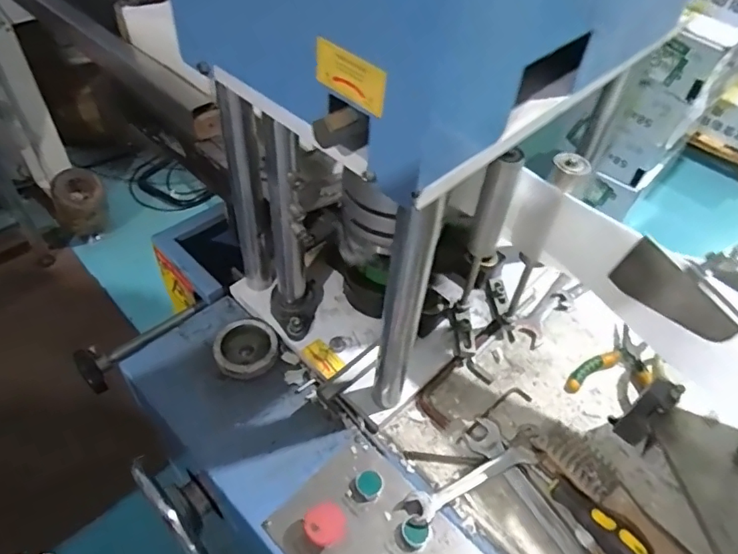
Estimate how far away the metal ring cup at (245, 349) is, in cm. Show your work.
Edges: (212, 349), (278, 349)
Real size across the view ≈ 8.2 cm
Size in the image = 278 − 212 = 66 px
Focal length ≈ 520 px
Distance = focal length × real size / size in the image = 520 × 8.2 / 66 = 64.6 cm
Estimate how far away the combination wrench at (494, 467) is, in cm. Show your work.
Edges: (395, 510), (535, 428)
Real size across the view ≈ 17.8 cm
Size in the image = √((535 − 395)² + (510 − 428)²) = 162 px
Distance = focal length × real size / size in the image = 520 × 17.8 / 162 = 57.1 cm
